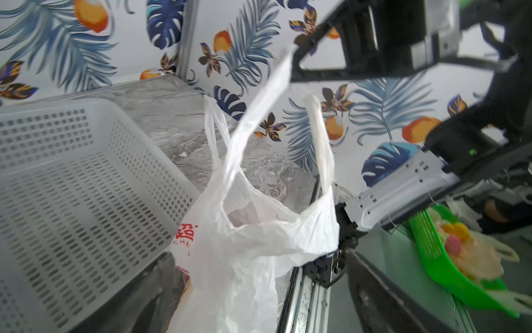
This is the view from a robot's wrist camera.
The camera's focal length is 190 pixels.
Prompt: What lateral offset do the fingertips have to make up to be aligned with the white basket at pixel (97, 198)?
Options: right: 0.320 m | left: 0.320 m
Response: left: 0.320 m

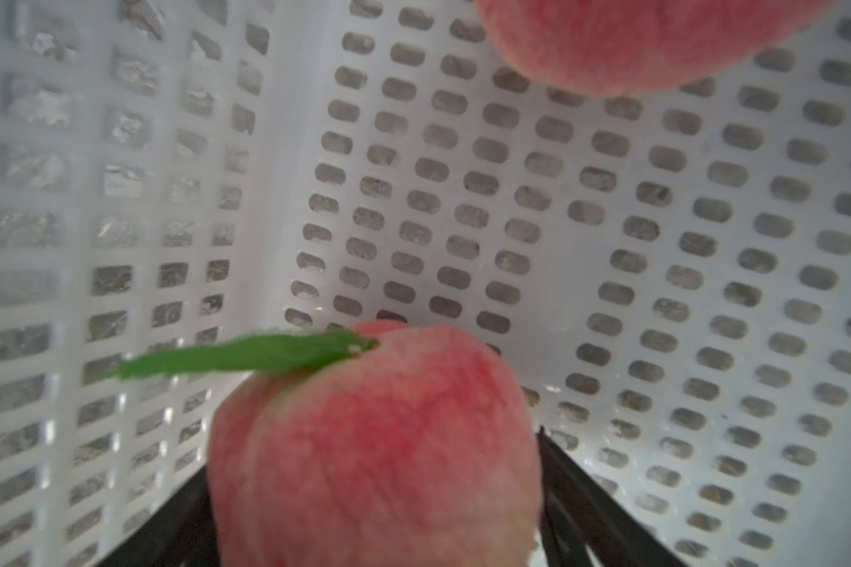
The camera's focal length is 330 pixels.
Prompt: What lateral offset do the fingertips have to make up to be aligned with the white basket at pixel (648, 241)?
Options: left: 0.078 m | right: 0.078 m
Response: right: 0.078 m

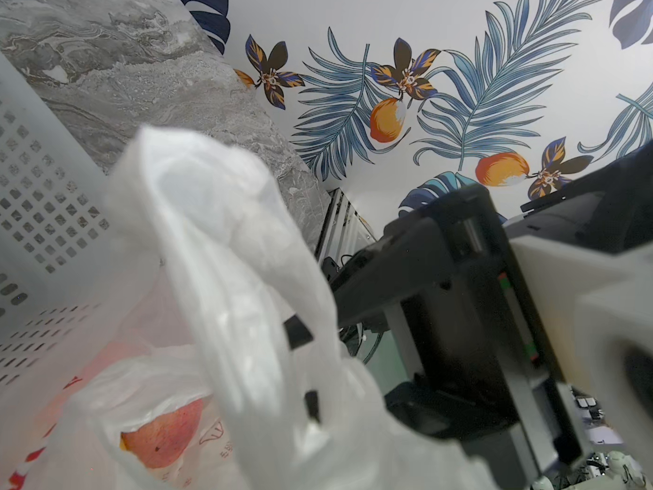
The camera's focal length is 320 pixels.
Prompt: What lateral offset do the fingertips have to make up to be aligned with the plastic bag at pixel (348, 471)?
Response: right: 0.004 m

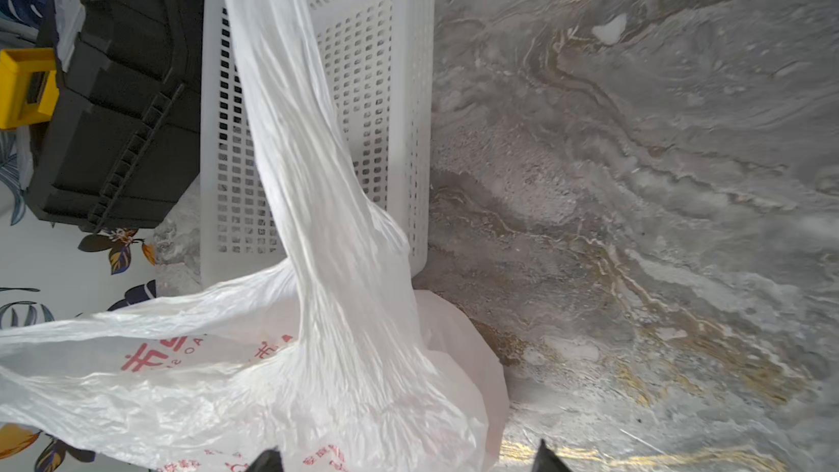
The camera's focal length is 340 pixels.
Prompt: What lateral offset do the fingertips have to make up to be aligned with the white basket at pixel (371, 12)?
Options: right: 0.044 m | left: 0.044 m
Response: left: 0.044 m

